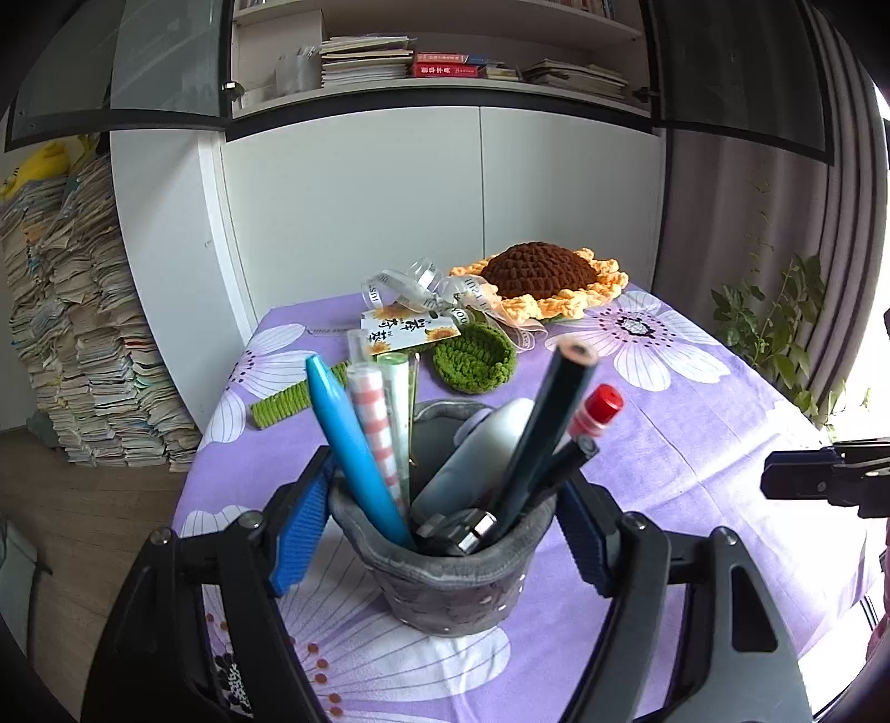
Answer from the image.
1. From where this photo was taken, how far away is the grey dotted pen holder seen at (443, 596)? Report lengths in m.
0.086 m
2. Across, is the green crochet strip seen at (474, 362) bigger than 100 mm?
No
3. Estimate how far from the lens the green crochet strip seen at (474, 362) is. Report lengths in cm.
30.1 cm
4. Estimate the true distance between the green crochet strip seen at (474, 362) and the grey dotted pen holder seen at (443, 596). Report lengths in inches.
9.0 in
